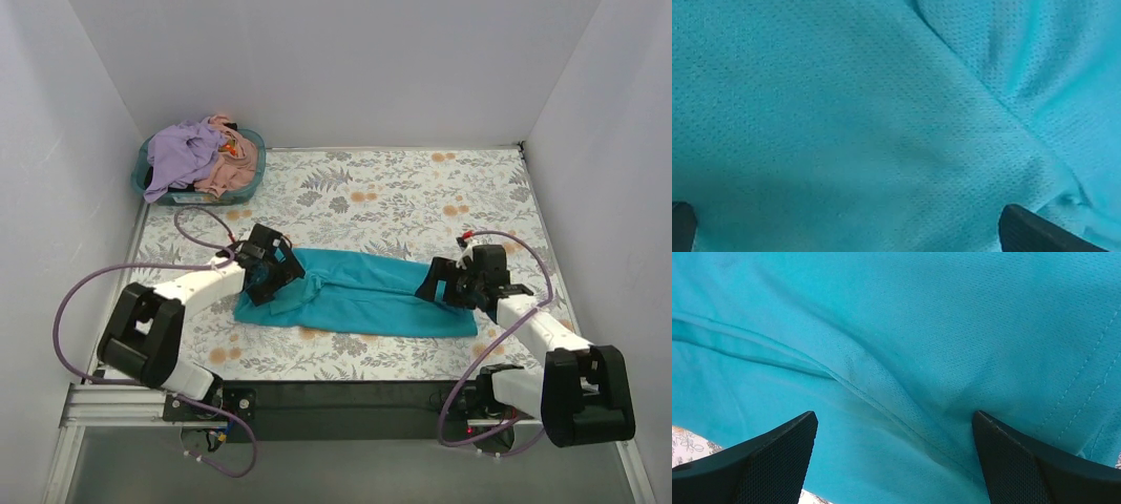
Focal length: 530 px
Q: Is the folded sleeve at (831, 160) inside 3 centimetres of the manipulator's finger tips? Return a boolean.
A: True
